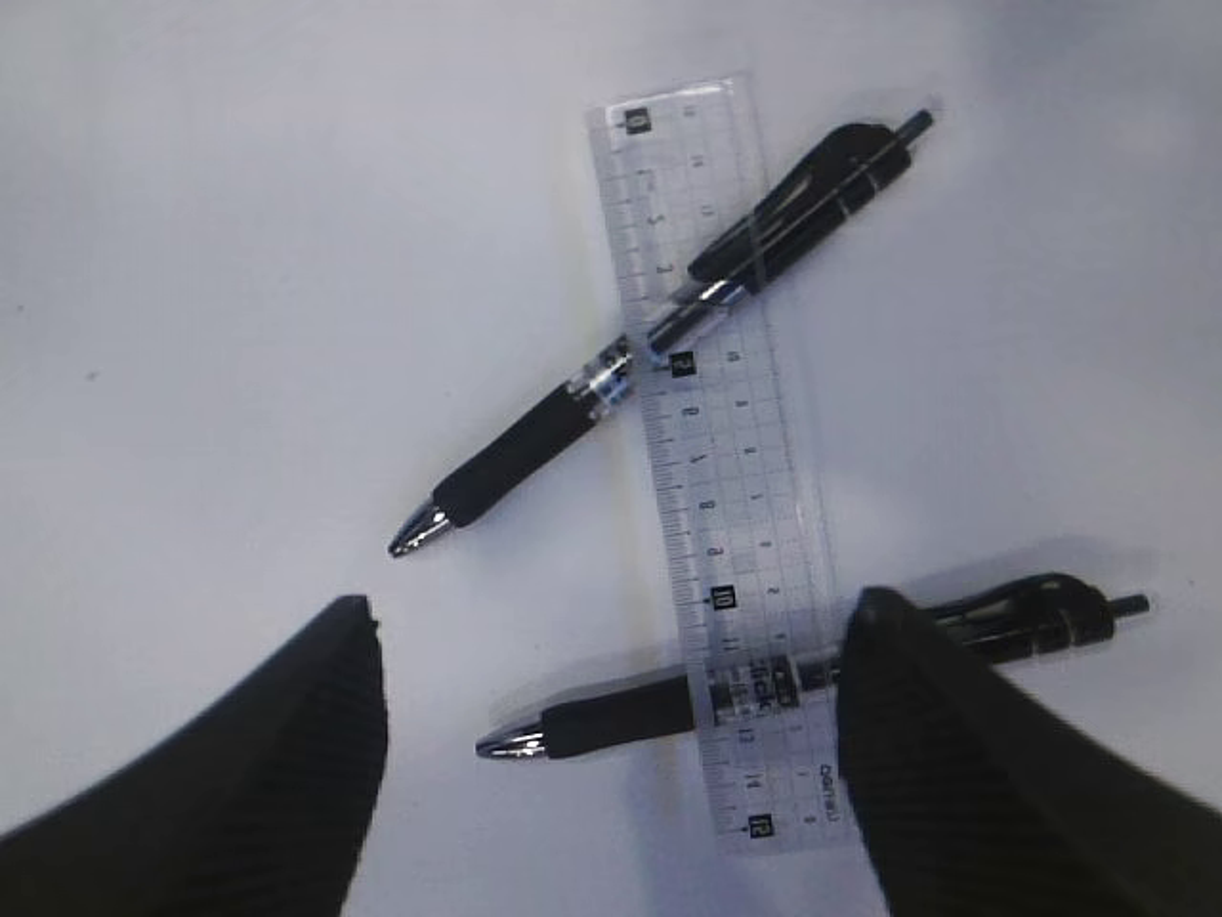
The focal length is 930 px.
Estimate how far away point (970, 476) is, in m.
0.20
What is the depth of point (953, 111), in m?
0.20
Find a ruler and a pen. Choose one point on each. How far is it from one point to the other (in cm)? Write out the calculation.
Ruler: at (676, 153), depth ~ 20.3 cm
Pen: at (854, 161), depth ~ 19.4 cm
Difference in the image plane ~ 3.6 cm
Depth difference = 20.3 - 19.4 = 0.9 cm
Straight-line distance = sqrt(difference in the image plane**2 + depth difference**2) = sqrt(3.6**2 + 0.9**2) = 3.7 cm
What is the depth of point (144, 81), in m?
0.21
